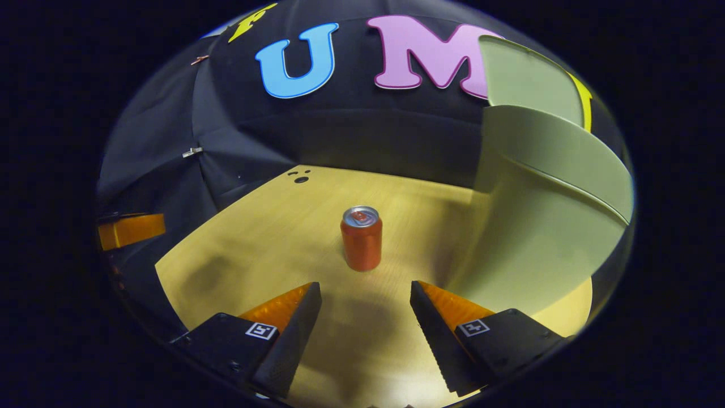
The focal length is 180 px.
Q: I'd like to know the width of the can seen at 361,225. In inches, please. Number only.
A: 2.2
Q: what depth is the can seen at 361,225 at
In inches, please. Number only.
A: 9.7
